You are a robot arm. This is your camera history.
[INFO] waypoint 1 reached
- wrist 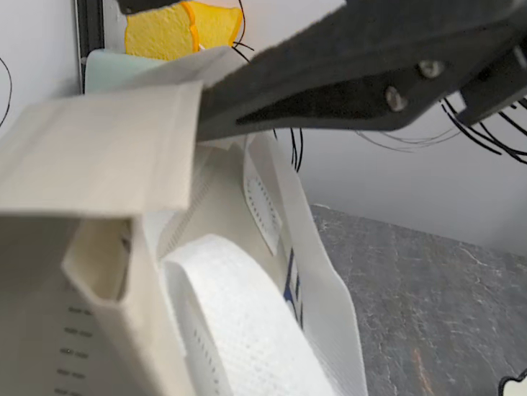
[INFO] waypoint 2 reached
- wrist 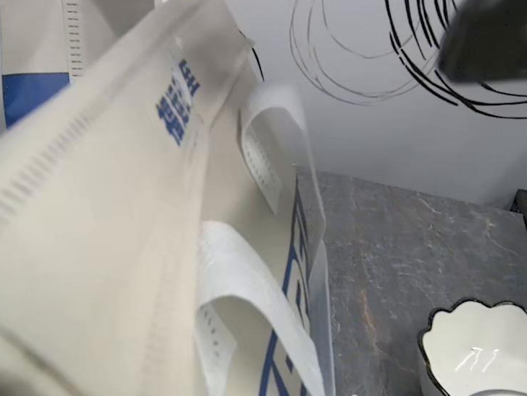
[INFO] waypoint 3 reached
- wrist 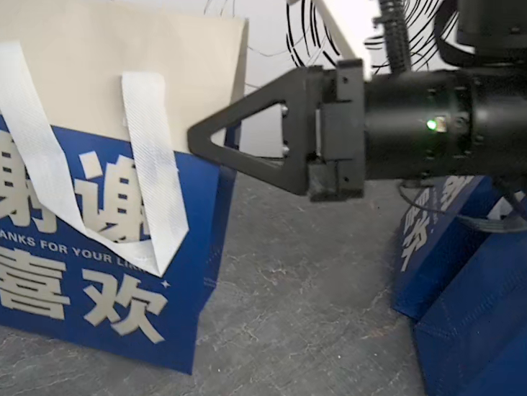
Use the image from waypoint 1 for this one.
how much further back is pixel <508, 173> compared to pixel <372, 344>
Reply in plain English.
Pixel <508, 173> is more remote from the camera than pixel <372, 344> by 20.9 cm.
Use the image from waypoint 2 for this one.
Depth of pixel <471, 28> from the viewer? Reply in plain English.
Relative to the camera, pixel <471, 28> sits at a depth of 8.9 cm.
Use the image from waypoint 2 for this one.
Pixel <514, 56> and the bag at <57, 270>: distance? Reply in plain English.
Between pixel <514, 56> and the bag at <57, 270>, the distance is 9.2 cm.
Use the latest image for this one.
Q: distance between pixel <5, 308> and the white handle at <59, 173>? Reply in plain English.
Going straight from pixel <5, 308> to the white handle at <59, 173> covers 15.4 cm.
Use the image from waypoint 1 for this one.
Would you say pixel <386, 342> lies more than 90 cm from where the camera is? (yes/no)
no
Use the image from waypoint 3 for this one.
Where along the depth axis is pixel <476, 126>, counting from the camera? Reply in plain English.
Along the camera's viewing axis, pixel <476, 126> is 26.1 cm out.
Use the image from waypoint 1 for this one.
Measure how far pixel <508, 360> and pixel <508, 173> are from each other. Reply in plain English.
The estimated distance from pixel <508, 173> to pixel <508, 360> is 28.1 cm.
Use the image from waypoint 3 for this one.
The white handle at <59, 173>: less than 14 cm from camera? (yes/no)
no
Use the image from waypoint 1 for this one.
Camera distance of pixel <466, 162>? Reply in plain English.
The distance between the lens and pixel <466, 162> is 67.9 cm.
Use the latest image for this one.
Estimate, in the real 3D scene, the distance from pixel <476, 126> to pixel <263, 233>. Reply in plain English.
Measured in 3D, the distance from pixel <476, 126> to pixel <263, 233> is 39.1 cm.
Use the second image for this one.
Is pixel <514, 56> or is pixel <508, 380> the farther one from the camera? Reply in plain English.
Of pixel <514, 56> and pixel <508, 380>, the one sitting further away is pixel <508, 380>.
